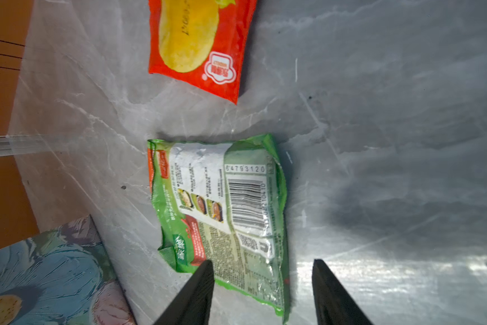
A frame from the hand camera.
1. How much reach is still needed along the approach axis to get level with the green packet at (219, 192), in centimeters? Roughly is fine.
5 cm
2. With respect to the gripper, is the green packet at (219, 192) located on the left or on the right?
left
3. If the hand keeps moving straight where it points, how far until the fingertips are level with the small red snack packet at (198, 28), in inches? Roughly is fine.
3 in
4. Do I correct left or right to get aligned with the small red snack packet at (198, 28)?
left
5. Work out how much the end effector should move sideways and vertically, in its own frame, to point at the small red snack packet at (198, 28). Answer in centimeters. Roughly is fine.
left by 4 cm; up by 11 cm
